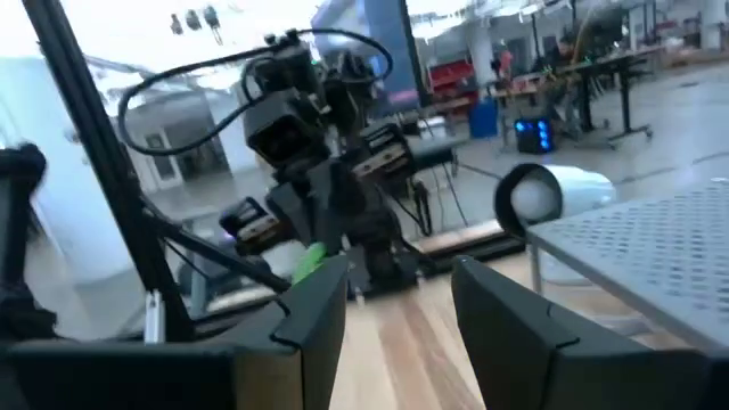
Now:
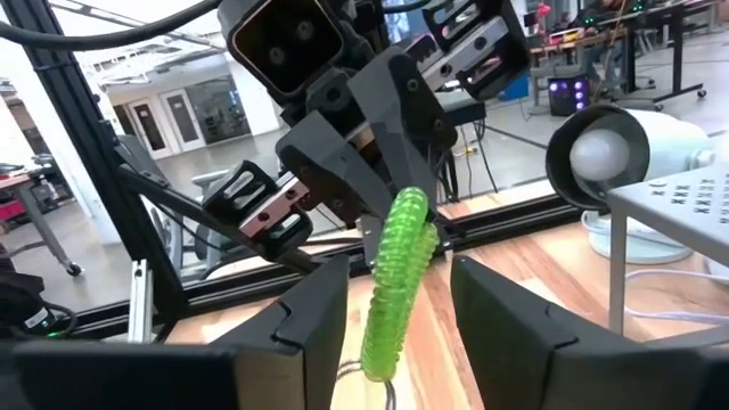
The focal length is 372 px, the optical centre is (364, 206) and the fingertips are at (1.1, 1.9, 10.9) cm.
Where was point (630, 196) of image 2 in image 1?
[538, 232]
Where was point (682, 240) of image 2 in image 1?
[571, 265]
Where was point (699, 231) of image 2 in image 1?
[576, 258]
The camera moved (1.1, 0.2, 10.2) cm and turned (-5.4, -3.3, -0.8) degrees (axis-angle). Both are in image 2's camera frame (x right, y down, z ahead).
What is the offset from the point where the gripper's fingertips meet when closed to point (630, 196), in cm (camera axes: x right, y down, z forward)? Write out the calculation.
Match in image 1: (538, 232)
Lens distortion: small
Corrected for the turn = (538, 232) rotated by (5.4, 3.3, 0.8) degrees = (564, 200)
Parallax in x = 564 - 630 = -66 px
Pixels from centre = 564 - 364 = 200 px
Depth = (focal length * move right - pixels from centre * move ahead) / parallax = (372 * 1.1 - 200 * 10.2) / (-66) = (409.2 - 2040) / (-66) = -1630.8 / (-66) = 24.7 cm
Right of the camera ~ 17.9 cm
Down from the camera ~ -0.7 cm
Offset = (right, down, depth) - fingertips = (17.9, -0.7, 24.7) - (1.1, 1.9, 10.9) = (16.8, -2.6, 13.8) cm
Would closing now pinch that exact spot? no
